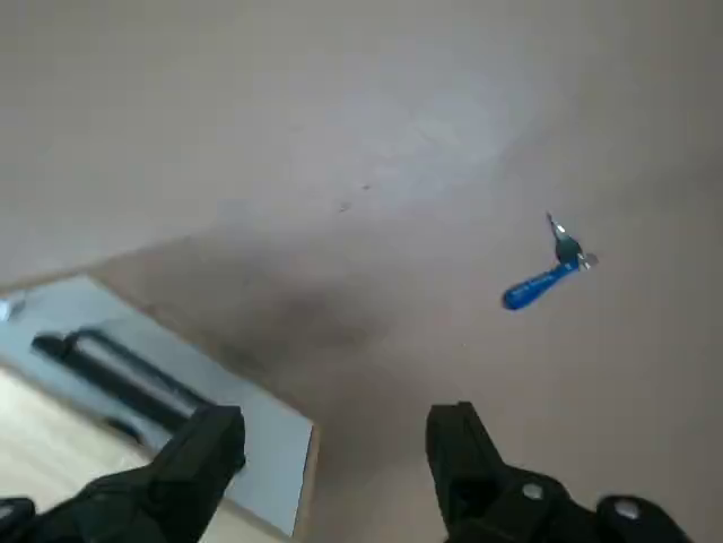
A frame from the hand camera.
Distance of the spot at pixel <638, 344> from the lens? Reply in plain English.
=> It's 0.540 m away.
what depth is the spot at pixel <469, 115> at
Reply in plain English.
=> Maybe 0.490 m.
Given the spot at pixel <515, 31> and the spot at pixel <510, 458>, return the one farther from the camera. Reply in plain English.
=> The farther one is the spot at pixel <510, 458>.
